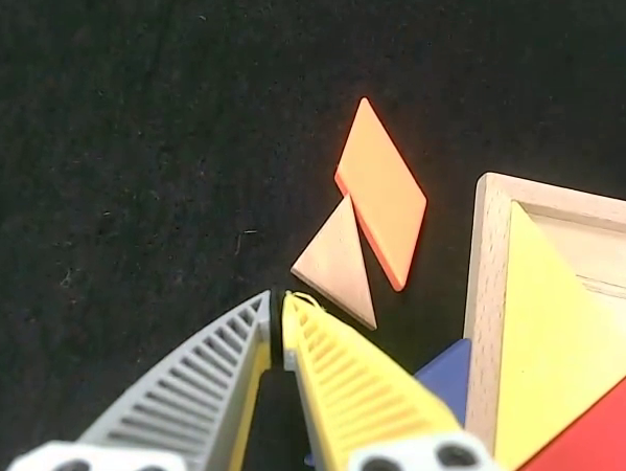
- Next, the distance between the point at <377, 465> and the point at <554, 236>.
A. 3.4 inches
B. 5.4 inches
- B.
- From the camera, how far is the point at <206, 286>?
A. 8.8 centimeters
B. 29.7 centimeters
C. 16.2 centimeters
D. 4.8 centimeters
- C.
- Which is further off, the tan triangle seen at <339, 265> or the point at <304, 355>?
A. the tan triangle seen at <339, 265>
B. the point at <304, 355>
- A.
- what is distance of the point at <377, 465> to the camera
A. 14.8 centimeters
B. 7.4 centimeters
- B.
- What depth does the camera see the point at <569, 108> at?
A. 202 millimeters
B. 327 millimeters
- A.
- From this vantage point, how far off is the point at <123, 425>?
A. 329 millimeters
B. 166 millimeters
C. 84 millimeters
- C.
